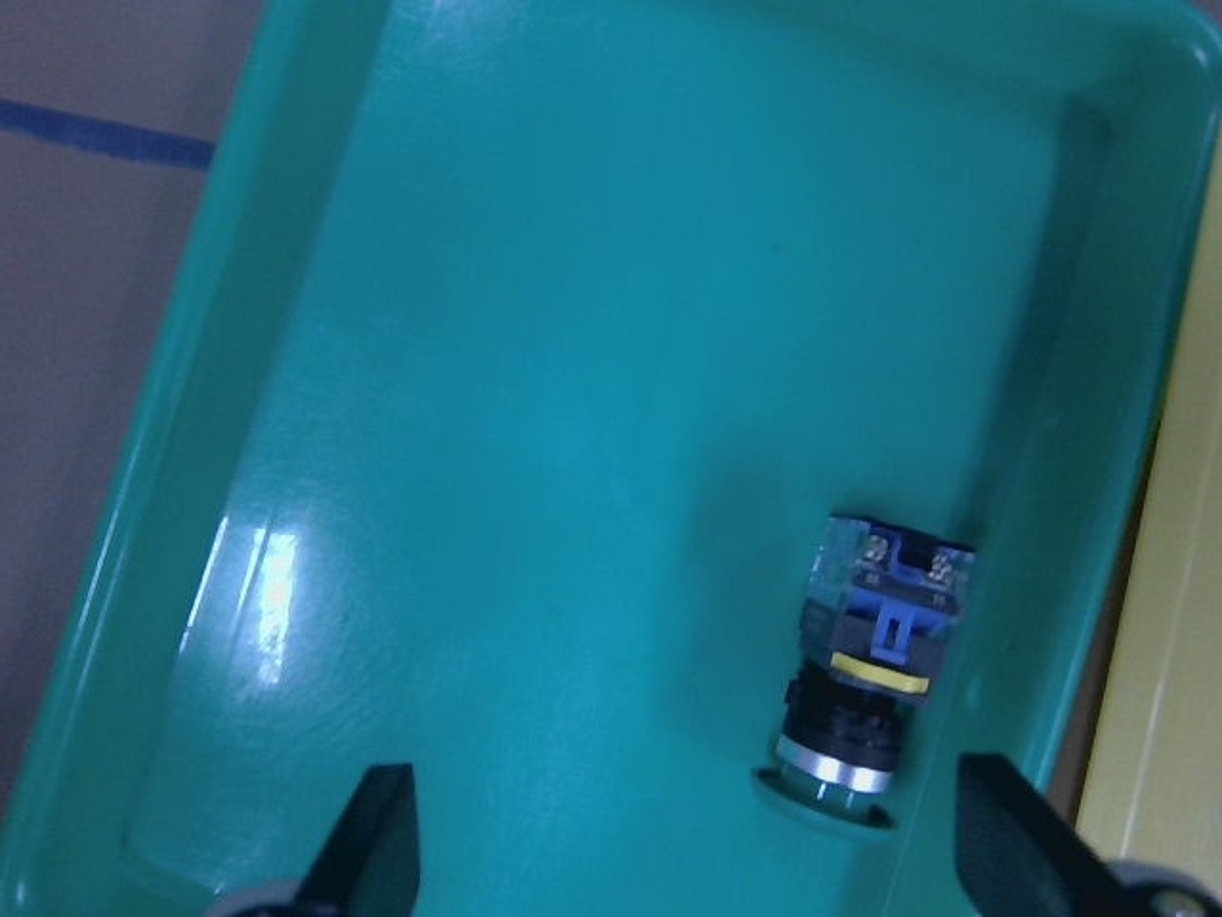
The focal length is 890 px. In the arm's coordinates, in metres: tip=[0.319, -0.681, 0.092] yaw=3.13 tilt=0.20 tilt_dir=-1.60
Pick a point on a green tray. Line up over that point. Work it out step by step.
Green tray: pixel (569, 297)
Where the gripper would land: (658, 692)
Error right in the picture: about -0.023 m
Error up in the picture: about 0.112 m
Picture right, in the arm's axes = (cos(yaw), sin(yaw)) = (cos(3.13), sin(3.13)) = (-1.000, 0.012)
Picture up, in the arm's axes = (-sin(yaw), cos(yaw)) = (-0.012, -1.000)
Move = error right * picture right + error up * picture up = -0.023 * (-1.000, 0.012) + 0.112 * (-0.012, -1.000) = (0.022, -0.112) m
Goal = tip + move = (0.319, -0.681) + (0.022, -0.112) = (0.341, -0.793) m
Length of the move = sqrt(0.022^2 + (-0.112)^2) = 0.114 m
Lined up before moving (within 0.02 m)? 0.114 >= 0.02, so no
